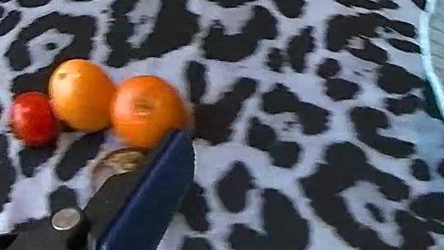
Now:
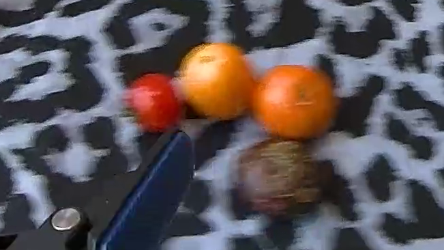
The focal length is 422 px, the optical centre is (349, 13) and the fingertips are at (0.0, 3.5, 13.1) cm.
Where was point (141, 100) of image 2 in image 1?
[16, 117]
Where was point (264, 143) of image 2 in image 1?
[112, 153]
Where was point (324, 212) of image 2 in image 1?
[176, 221]
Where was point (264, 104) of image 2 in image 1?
[115, 116]
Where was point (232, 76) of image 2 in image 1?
[86, 90]
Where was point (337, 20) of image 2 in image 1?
[214, 24]
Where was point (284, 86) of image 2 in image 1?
[127, 97]
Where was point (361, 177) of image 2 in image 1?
[215, 185]
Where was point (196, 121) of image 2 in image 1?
[69, 134]
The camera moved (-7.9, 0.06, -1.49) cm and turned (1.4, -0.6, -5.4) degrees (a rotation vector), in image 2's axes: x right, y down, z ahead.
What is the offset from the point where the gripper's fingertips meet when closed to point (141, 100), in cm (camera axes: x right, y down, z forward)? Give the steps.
Match in image 1: (16, 117)
Lens distortion: too large to triangulate
Estimated depth ≈ 18.2 cm
Right of the camera ≈ -10.0 cm
Down from the camera ≈ 4.2 cm
From the fingertips = (right, down, depth) - fingertips = (-10.0, 4.2, 18.2) - (0.0, 3.5, 13.1) = (-10.0, 0.7, 5.1) cm
Would closing now pinch that exact spot? no
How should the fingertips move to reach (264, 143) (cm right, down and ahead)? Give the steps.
Match in image 1: (112, 153)
Lens distortion: too large to triangulate
Estimated depth ≈ 18.6 cm
Right of the camera ≈ -3.9 cm
Down from the camera ≈ 6.0 cm
From the fingertips = (right, down, depth) - fingertips = (-3.9, 6.0, 18.6) - (0.0, 3.5, 13.1) = (-3.9, 2.5, 5.5) cm
Would closing now pinch that exact spot? no
